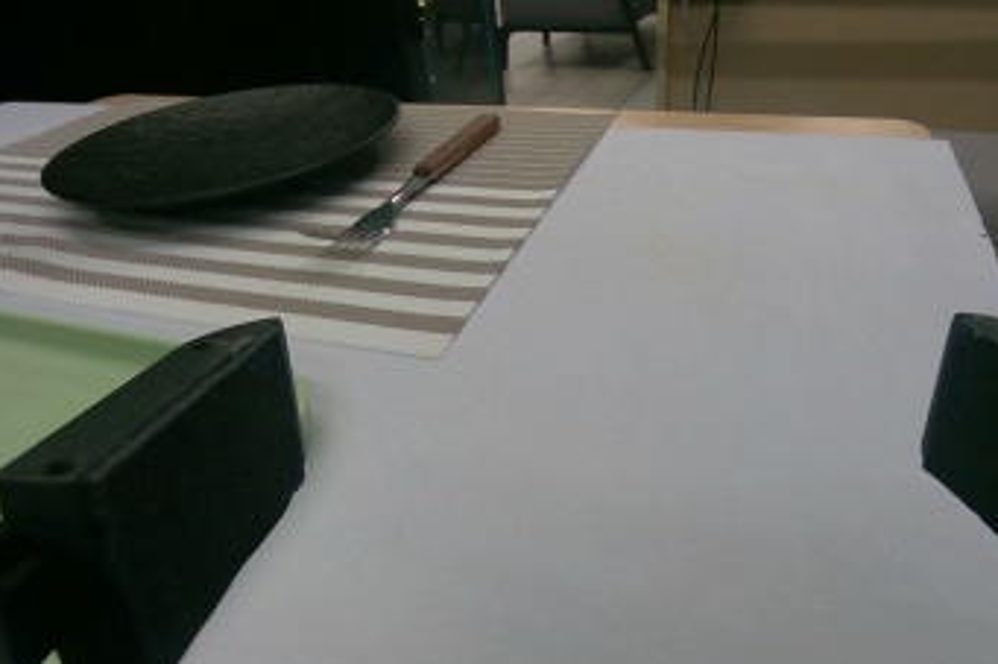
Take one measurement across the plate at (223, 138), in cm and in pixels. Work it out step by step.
Real size ≈ 20.5 cm
Edges: (41, 177), (399, 118)
Size in pixels = sqrt((399 - 41)^2 + (177 - 118)^2) = 363 px
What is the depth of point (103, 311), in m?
0.279
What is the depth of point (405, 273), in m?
0.289
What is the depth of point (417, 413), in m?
0.214
